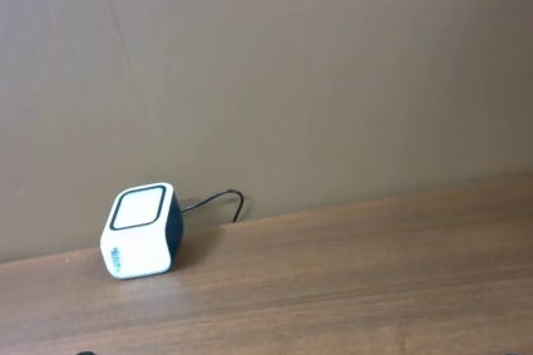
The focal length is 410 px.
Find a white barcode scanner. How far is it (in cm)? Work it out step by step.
Location: (143, 232)
Opposite edges: (100, 238), (182, 224)
Apparent size = sqrt((182 - 100)^2 + (238 - 224)^2) = 83 px
Physical size: about 10.7 cm
Depth = focal length * physical size / apparent size = 410 * 10.7 / 83 = 52.9 cm
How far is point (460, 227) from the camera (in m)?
0.503
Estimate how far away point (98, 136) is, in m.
0.603
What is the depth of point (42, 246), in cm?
68.9
